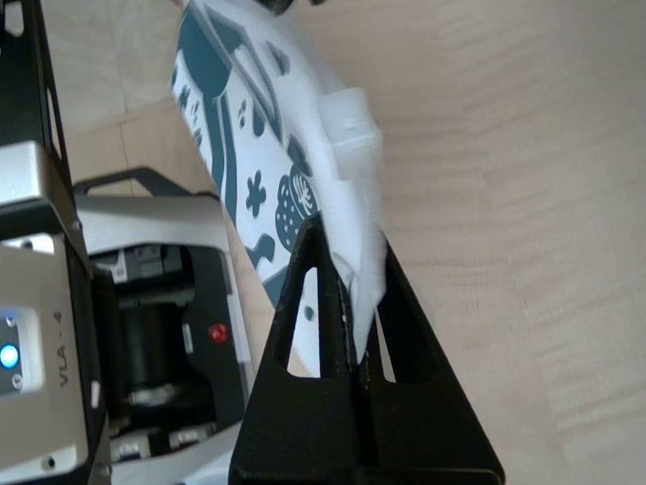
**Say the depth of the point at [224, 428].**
75.2 centimetres

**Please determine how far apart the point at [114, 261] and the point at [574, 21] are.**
77.8 centimetres

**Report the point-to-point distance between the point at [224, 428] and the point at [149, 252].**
31.5 centimetres

